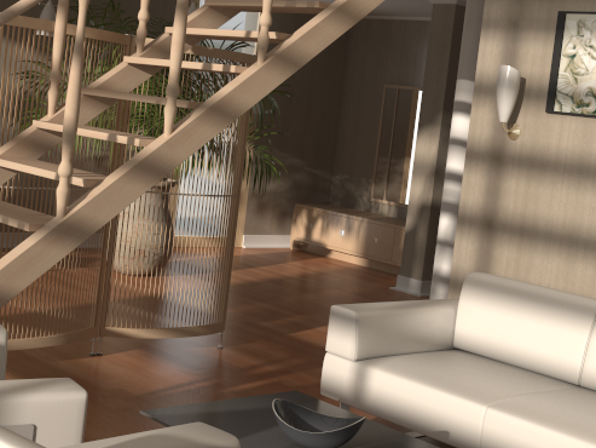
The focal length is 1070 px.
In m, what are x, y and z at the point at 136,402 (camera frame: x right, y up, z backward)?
(-0.71, -0.79, -4.89)

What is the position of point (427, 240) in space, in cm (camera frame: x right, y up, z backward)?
(105, -13, -866)

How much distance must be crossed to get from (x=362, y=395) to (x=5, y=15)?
2.00 m

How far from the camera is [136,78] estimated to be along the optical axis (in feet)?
17.1

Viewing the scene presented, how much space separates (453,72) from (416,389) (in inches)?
190

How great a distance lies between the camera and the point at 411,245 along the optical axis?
8.78 metres

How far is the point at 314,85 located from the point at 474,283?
6166mm

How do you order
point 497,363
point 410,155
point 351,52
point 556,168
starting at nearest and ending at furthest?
point 497,363, point 556,168, point 410,155, point 351,52

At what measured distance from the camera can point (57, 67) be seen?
495 centimetres

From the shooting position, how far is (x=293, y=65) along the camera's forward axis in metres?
4.61

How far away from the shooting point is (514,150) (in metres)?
5.21

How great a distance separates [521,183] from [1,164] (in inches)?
94.1

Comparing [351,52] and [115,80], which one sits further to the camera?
[351,52]

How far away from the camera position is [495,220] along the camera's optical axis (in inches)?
208

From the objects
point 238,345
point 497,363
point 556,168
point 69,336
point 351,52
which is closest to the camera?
point 497,363

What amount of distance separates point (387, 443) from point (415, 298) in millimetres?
4948

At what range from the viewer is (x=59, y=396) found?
9.38 ft

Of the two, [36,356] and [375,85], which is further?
[375,85]

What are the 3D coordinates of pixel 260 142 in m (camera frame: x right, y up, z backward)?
(-0.36, 0.79, -10.39)

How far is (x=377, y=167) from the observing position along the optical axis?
10.6 meters

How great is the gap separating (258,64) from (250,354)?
2.06 meters

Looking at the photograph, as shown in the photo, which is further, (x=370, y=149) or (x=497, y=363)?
(x=370, y=149)

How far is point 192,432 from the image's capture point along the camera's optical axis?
262 cm
